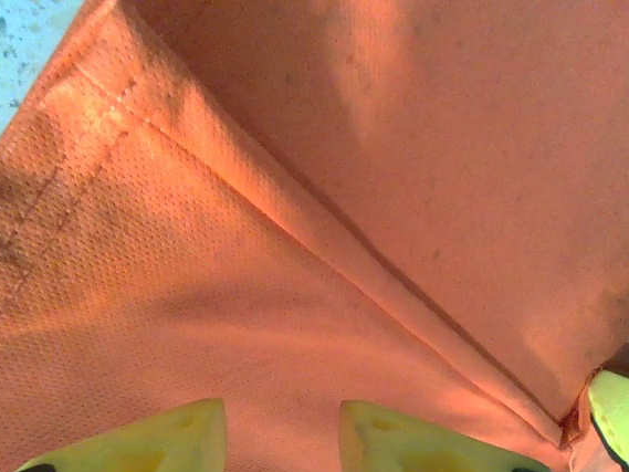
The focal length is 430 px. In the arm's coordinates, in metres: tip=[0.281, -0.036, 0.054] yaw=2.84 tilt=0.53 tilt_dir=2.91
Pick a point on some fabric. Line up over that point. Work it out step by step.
Fabric: at (283, 209)
Where the gripper would land: (205, 324)
Offset right in the picture ≈ 0.026 m
Offset up in the picture ≈ 0.032 m
Picture right, in the arm's axes = (cos(yaw), sin(yaw)) = (cos(2.84), sin(2.84)) = (-0.955, 0.297)
Picture up, in the arm's axes = (-sin(yaw), cos(yaw)) = (-0.297, -0.955)
Move = offset right × picture right + offset up × picture up = 0.026 × (-0.955, 0.297) + 0.032 × (-0.297, -0.955) = (-0.034, -0.023) m
New position = tip + move = (0.281, -0.036) + (-0.034, -0.023) = (0.247, -0.059) m
Distance to move = √((-0.034)² + (-0.023)²) = 0.041 m
Lined up already (within 0.02 m)? 0.041 ≥ 0.02, so no
